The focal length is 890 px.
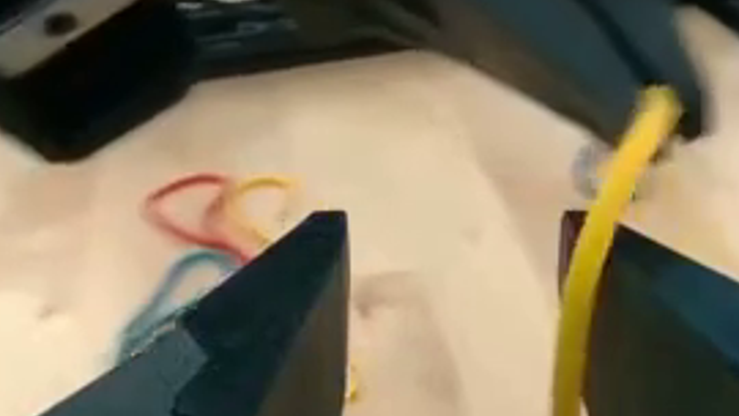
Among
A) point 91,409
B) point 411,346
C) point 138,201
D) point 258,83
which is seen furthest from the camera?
point 258,83

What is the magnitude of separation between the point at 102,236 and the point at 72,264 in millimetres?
21

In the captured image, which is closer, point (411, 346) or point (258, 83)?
point (411, 346)

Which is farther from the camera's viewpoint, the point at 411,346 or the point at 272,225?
the point at 272,225

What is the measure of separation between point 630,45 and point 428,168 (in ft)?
1.06

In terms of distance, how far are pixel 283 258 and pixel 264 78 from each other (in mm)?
449

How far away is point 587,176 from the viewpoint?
417 millimetres

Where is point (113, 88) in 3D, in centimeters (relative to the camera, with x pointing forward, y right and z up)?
(17.8, -5.2, 2.4)

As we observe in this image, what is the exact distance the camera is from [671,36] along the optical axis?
10.9 cm

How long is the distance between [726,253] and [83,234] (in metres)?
0.28

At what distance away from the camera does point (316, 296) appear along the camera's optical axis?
82 mm

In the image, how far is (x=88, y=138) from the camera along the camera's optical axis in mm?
178

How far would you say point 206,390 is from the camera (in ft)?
0.21

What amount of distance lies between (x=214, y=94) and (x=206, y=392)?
46.2 centimetres

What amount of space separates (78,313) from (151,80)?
0.22m

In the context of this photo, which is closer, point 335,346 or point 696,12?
point 335,346

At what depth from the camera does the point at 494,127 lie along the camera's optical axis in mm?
460

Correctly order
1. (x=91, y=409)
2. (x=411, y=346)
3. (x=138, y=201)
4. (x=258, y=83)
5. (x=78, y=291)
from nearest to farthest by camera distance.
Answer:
(x=91, y=409) → (x=411, y=346) → (x=78, y=291) → (x=138, y=201) → (x=258, y=83)

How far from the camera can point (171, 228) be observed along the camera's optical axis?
411mm

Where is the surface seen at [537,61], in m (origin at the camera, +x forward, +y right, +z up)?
(0.115, 0.022, 0.019)

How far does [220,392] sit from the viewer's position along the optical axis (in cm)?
6.5

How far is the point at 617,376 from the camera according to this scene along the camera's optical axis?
91mm

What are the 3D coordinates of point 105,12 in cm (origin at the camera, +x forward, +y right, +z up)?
(15.7, -4.8, 3.5)
